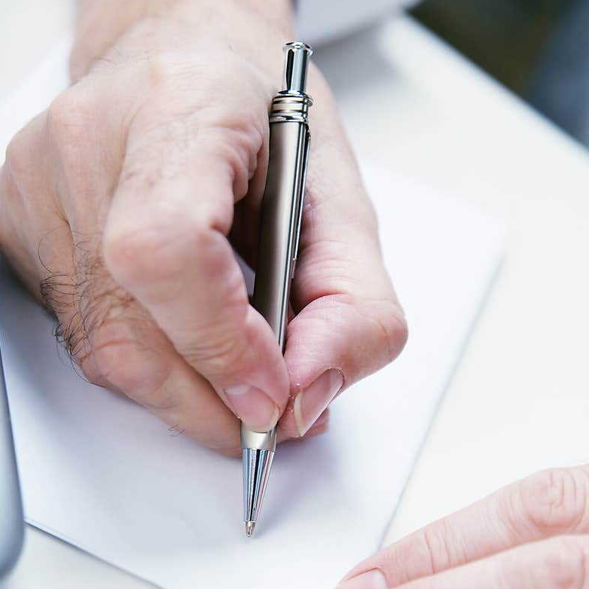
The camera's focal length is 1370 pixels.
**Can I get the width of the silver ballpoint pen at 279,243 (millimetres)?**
9 millimetres

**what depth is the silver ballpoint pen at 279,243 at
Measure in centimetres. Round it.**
34 centimetres

